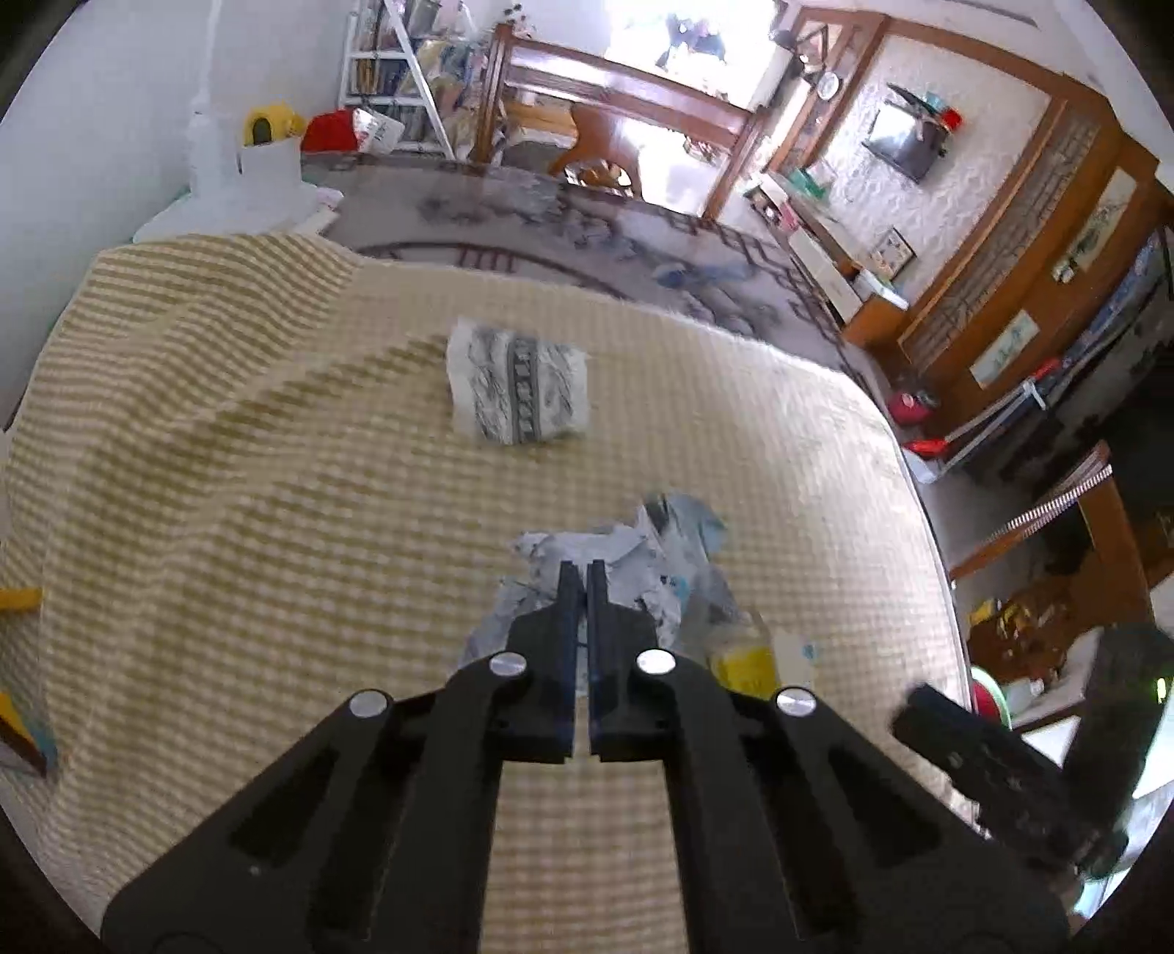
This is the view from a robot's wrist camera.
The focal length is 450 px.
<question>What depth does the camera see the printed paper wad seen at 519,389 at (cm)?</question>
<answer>24.8 cm</answer>
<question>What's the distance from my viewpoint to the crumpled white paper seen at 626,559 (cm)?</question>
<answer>18.5 cm</answer>
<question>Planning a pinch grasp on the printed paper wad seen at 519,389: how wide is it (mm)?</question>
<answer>78 mm</answer>
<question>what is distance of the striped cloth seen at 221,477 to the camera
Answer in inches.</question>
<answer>7.5 in</answer>
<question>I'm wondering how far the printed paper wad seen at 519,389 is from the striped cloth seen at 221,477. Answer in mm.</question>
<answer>182 mm</answer>
